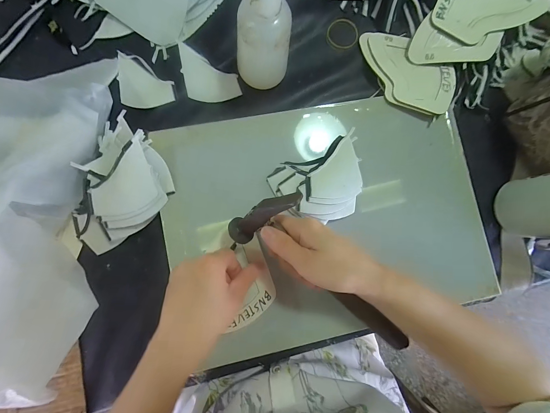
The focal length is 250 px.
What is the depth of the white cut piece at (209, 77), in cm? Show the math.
Edges: (179, 55), (242, 93)
True size ≈ 9.7 cm
Size in the image = sqrt((242 - 179)^2 + (93 - 55)^2) = 74 px
Distance from the camera = focal length * true size / size in the image = 250 * 9.7 / 74 = 32.8 cm
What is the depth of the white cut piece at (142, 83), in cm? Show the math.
Edges: (118, 82), (173, 82)
True size ≈ 7.2 cm
Size in the image = 173 - 118 = 55 px
Distance from the camera = focal length * true size / size in the image = 250 * 7.2 / 55 = 32.7 cm
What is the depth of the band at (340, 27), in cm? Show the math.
Edges: (325, 34), (358, 34)
True size ≈ 4.8 cm
Size in the image = 358 - 325 = 33 px
Distance from the camera = focal length * true size / size in the image = 250 * 4.8 / 33 = 36.4 cm
